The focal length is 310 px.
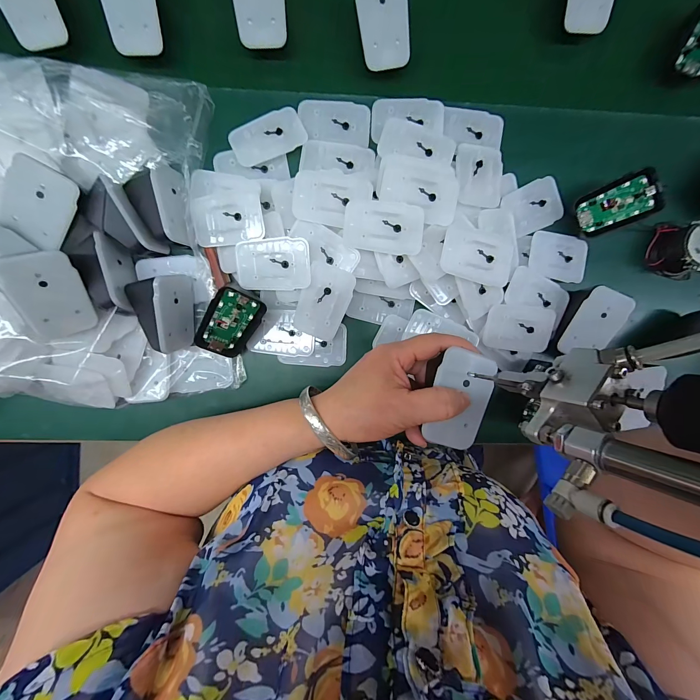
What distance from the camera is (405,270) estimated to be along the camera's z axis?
292 millimetres

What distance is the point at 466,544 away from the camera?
208 millimetres

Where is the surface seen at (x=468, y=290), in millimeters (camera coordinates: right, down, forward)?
(111, -55, 292)

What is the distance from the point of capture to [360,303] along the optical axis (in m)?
0.32

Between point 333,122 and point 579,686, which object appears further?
point 333,122

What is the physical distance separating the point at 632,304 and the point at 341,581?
1.114ft

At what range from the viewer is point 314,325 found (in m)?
0.30

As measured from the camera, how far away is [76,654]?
150mm

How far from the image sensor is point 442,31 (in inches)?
14.40

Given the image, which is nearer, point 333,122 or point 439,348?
point 439,348

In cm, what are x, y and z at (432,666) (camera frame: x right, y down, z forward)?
(3.9, 14.9, 14.7)

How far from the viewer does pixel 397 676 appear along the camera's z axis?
0.15 metres

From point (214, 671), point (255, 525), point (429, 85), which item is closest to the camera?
point (214, 671)

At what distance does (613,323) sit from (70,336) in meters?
0.49

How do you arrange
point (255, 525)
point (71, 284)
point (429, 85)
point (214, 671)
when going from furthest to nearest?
point (429, 85) → point (71, 284) → point (255, 525) → point (214, 671)

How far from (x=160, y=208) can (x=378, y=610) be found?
1.078 ft

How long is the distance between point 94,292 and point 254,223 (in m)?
0.14

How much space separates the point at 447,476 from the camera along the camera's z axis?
0.761 feet

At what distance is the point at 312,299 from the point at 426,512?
201 mm

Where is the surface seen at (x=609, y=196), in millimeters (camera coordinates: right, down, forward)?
(253, -150, 303)

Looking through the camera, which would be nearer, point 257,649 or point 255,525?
point 257,649

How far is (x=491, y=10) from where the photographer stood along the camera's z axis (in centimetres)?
34.9

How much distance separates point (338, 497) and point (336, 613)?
6.5cm
